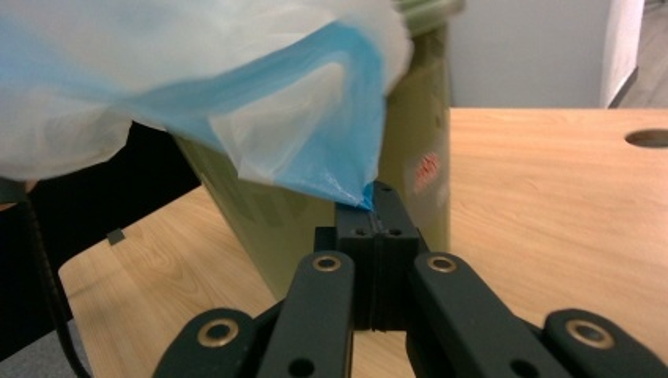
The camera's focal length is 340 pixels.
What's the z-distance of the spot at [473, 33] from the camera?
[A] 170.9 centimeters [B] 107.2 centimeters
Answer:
A
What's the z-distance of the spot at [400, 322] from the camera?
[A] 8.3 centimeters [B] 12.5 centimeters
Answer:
A
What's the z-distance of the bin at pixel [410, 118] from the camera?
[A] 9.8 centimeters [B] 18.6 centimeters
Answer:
B
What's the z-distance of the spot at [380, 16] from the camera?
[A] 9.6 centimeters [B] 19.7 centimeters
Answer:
A
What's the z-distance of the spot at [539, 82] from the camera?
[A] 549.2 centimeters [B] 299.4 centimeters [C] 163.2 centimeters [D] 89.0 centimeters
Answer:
C
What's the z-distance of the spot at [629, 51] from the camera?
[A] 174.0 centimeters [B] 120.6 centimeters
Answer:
A
